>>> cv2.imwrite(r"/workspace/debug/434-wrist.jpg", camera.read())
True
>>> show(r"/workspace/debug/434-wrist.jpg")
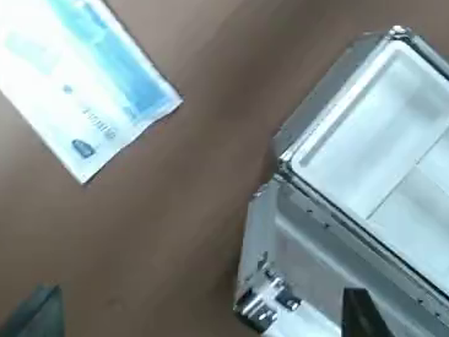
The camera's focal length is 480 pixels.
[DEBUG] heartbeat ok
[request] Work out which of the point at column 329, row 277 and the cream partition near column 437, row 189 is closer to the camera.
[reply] the point at column 329, row 277
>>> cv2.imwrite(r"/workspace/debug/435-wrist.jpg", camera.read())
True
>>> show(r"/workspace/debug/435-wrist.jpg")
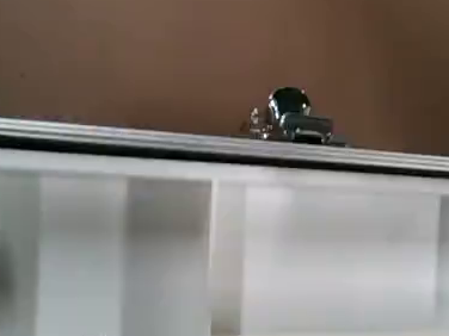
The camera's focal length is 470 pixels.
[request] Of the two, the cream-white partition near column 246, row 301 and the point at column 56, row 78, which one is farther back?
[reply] the point at column 56, row 78
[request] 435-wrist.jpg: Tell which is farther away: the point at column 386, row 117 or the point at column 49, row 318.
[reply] the point at column 386, row 117
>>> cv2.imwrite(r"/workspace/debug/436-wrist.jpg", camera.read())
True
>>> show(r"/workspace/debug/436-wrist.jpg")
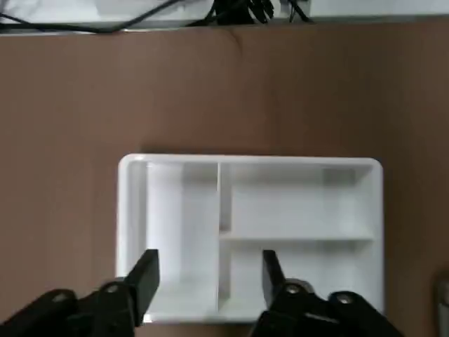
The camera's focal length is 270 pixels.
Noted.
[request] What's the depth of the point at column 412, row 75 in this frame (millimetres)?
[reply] 283 mm
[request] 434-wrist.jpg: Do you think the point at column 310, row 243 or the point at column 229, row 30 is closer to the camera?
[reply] the point at column 310, row 243
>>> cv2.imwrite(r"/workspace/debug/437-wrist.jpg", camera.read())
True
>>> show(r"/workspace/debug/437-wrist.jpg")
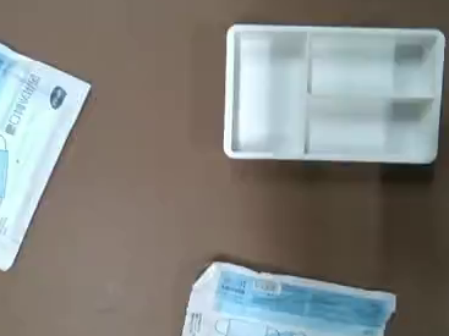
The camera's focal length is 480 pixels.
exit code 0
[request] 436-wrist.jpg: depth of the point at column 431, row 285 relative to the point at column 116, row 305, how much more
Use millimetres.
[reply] 186 mm
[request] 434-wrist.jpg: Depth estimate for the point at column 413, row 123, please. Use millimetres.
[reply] 440 mm
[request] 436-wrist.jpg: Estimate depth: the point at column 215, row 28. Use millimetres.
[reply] 279 mm
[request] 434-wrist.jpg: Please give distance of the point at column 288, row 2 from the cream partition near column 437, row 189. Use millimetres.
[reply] 241 mm
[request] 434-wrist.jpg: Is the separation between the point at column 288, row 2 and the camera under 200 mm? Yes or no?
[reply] no
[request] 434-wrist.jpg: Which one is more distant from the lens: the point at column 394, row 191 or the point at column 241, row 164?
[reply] the point at column 241, row 164
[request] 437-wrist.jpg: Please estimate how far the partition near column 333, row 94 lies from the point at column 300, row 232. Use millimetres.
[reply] 166 mm
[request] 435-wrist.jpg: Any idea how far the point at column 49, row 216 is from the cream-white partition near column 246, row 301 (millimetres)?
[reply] 87 mm
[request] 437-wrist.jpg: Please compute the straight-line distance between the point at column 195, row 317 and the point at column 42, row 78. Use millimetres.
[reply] 334 mm
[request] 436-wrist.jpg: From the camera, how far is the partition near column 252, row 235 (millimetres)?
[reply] 272 mm
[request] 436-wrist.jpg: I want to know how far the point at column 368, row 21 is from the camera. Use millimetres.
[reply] 290 mm
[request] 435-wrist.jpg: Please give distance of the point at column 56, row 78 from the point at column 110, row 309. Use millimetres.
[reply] 139 mm
